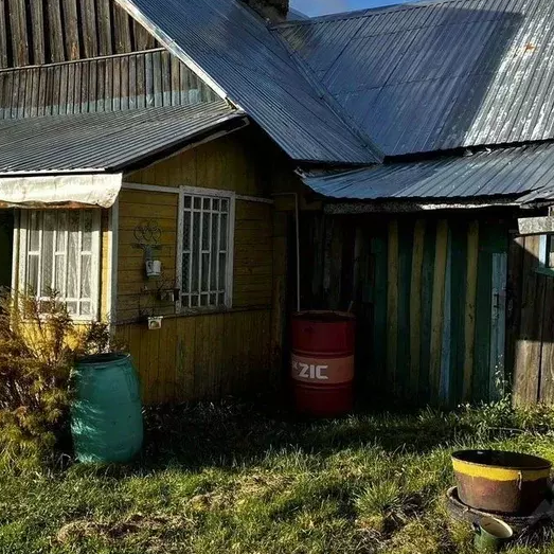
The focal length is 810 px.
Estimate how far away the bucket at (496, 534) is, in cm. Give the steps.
Endpoints: (475, 532), (513, 532)
Physical span: about 23.8 cm
Span in pixels = 513 - 475 = 38 px
Distance = focal length * physical span / span in pixels = 810 * 23.8 / 38 = 507.3 cm
